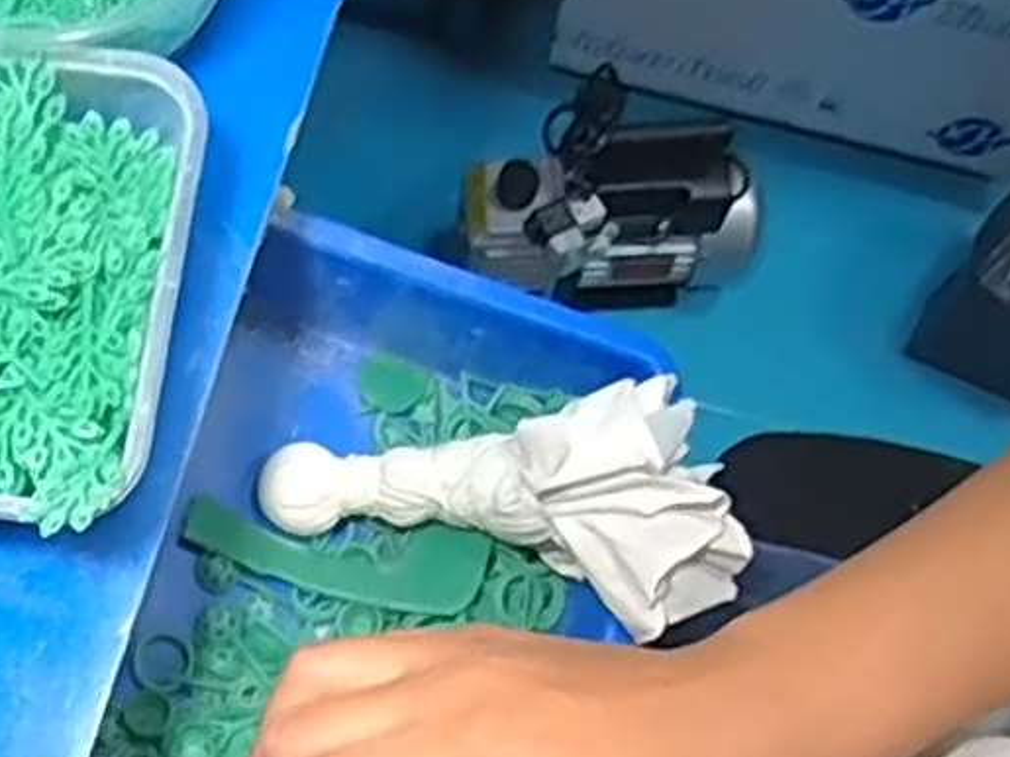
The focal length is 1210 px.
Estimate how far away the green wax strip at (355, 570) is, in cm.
51.2
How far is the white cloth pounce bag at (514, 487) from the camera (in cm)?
49.2
